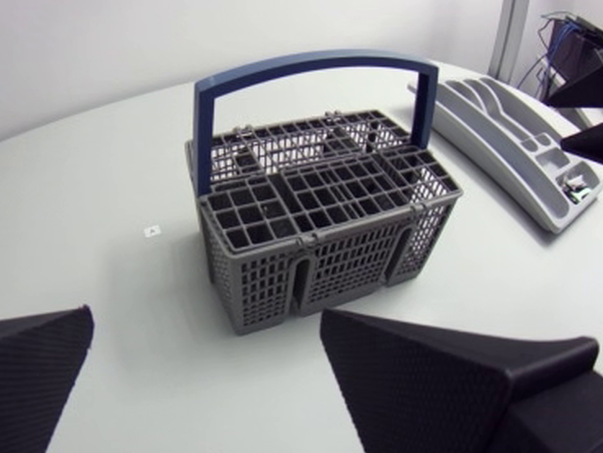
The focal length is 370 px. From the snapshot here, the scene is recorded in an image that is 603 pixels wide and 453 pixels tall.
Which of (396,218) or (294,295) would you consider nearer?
(396,218)

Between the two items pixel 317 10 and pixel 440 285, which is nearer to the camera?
pixel 440 285

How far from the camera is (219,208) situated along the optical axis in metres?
0.281

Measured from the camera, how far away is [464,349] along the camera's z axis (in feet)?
0.201

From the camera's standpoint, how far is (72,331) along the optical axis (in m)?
0.080

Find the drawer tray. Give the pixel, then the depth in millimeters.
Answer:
[510,138], 546 millimeters

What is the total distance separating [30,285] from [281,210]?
0.966ft

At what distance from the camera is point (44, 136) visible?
526 mm

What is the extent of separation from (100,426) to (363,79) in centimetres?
75.8

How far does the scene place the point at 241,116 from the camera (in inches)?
23.30

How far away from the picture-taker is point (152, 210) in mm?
425

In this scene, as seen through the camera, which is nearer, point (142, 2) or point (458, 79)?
point (142, 2)

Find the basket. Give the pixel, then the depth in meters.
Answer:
(329,226), 0.265 meters

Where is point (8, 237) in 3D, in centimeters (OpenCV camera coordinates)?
(-36.8, 1.6, 36.4)

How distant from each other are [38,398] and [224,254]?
0.184 meters

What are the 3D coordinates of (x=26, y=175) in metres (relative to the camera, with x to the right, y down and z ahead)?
(-0.414, -0.080, 0.449)

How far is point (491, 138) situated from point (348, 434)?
532 mm

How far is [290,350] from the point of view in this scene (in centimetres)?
32.1

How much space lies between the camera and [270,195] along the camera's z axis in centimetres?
29.3
